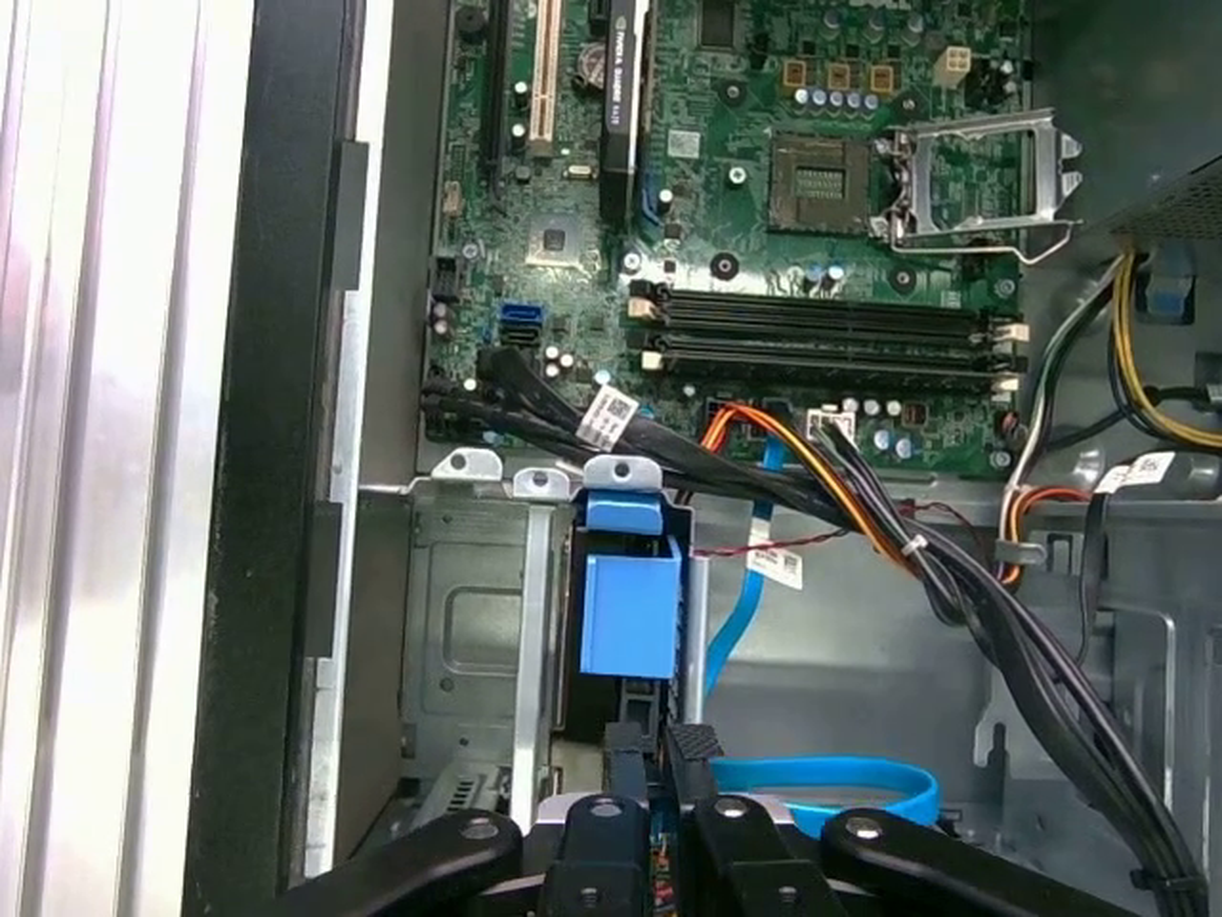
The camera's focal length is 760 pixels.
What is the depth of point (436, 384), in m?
0.283
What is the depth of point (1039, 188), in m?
0.294
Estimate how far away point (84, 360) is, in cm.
32.6
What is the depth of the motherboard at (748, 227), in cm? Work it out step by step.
True size ≈ 23.3 cm
Endpoints: (439, 214), (1013, 239)
Apparent size = √((1013 − 439)² + (239 − 214)²) = 575 px
Depth = focal length × true size / apparent size = 760 × 23.3 / 575 = 30.8 cm
